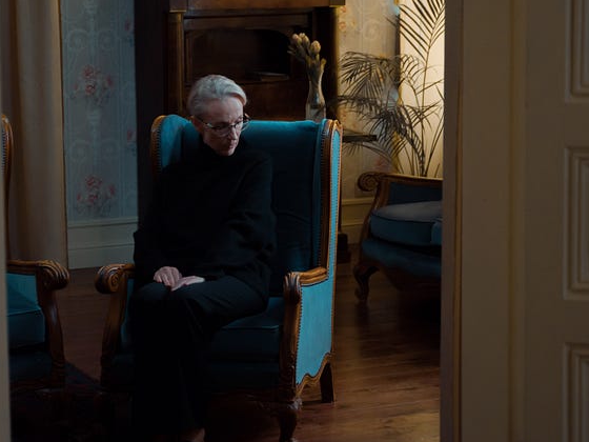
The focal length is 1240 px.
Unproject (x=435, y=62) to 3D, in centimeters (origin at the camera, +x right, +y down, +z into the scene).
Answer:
(76, -86, 668)

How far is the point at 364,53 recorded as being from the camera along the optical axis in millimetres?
6828

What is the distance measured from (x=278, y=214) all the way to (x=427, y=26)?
2.70m

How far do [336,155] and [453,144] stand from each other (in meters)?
1.53

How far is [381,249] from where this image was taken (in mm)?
5463

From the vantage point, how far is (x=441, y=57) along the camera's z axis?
21.7 feet

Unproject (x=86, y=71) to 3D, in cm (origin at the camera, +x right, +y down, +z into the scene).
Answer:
(-104, -75, 616)

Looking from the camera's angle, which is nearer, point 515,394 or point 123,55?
point 515,394

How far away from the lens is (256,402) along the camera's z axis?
12.8 feet

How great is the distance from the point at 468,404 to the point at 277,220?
173 centimetres

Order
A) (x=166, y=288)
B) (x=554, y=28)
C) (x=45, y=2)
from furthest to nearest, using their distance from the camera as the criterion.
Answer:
1. (x=45, y=2)
2. (x=166, y=288)
3. (x=554, y=28)

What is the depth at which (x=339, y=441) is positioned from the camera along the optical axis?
396cm

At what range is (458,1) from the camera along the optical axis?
257 centimetres

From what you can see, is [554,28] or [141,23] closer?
[554,28]

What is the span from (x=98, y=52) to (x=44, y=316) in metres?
2.51

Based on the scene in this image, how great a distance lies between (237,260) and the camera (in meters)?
3.90

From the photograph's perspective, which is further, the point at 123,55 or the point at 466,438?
the point at 123,55

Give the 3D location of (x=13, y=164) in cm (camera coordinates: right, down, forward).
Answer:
(-138, -27, 601)

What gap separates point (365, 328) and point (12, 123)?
2.07 m

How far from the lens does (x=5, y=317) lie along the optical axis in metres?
2.14

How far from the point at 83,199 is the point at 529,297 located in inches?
163

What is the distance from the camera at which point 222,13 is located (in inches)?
239

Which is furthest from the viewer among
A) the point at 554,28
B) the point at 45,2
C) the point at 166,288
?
the point at 45,2
